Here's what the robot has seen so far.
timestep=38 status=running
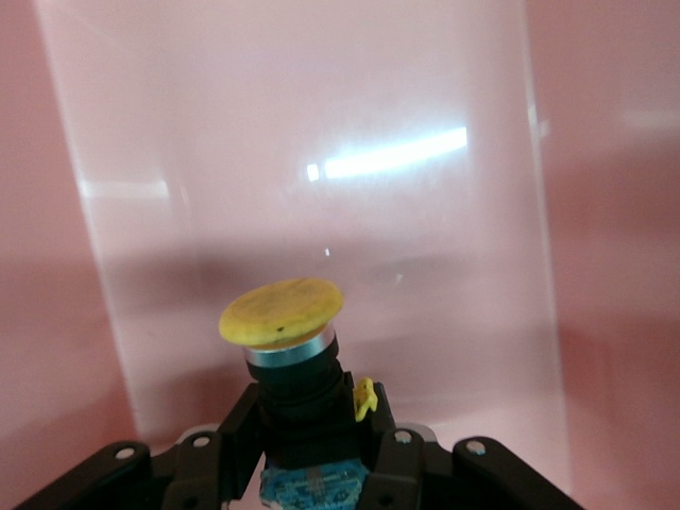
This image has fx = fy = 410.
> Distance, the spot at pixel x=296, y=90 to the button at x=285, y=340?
about 12.1 centimeters
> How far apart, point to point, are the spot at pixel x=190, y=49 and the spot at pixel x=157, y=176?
about 6.0 centimeters
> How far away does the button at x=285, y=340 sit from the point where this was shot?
about 12.5 centimeters
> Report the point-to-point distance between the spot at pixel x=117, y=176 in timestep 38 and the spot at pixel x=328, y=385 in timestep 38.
about 14.4 centimeters
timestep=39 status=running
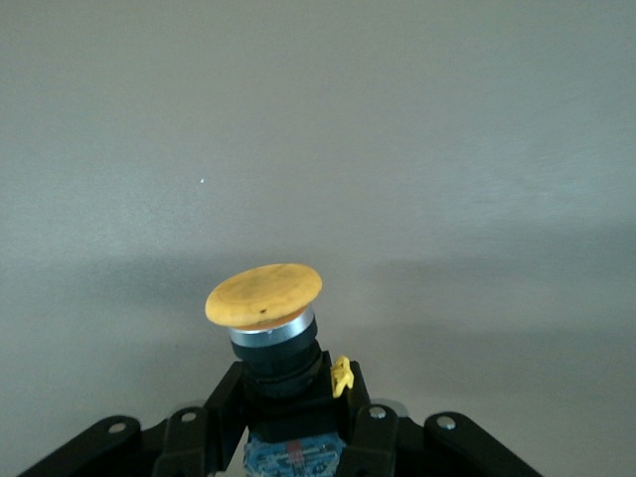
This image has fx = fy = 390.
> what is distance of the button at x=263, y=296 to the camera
about 13.0 centimeters
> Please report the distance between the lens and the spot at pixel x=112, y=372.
about 24.9 centimeters
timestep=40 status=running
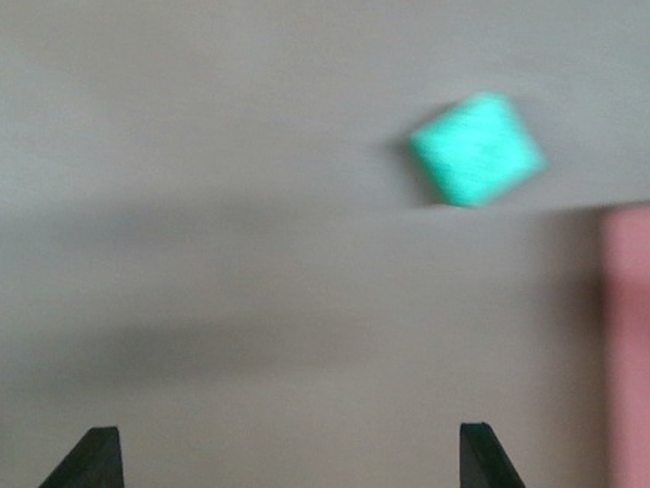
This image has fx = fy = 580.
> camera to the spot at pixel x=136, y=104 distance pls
about 35.6 centimeters
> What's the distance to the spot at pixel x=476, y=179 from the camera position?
about 31.1 centimeters
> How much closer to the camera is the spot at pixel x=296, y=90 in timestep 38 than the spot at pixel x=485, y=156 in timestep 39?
3.8 centimeters
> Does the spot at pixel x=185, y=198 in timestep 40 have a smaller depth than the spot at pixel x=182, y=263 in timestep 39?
nope
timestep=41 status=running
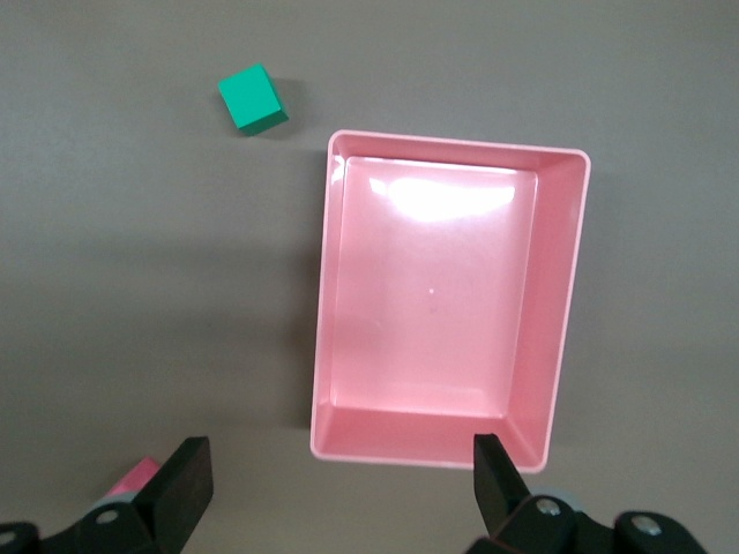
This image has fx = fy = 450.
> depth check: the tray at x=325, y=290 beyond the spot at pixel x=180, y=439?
nope
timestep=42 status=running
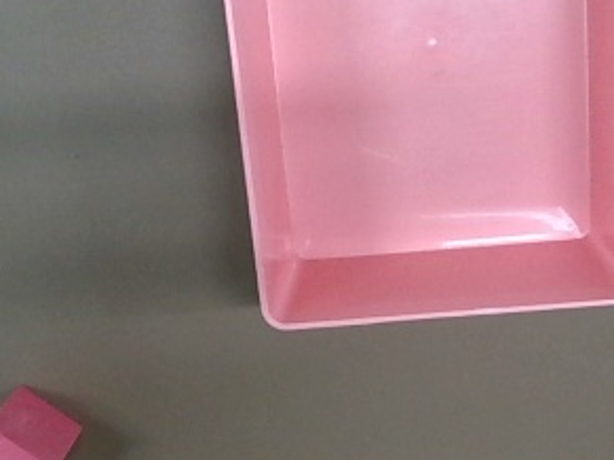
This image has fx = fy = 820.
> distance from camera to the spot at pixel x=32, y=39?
about 57.6 centimeters
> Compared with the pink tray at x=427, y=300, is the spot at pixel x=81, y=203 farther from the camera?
yep
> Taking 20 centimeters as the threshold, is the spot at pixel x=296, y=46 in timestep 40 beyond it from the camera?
yep
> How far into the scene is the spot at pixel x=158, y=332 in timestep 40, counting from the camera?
about 37.2 centimeters
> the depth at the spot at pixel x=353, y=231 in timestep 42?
about 59.8 centimeters
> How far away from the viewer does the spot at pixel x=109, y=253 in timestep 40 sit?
about 36.6 centimeters
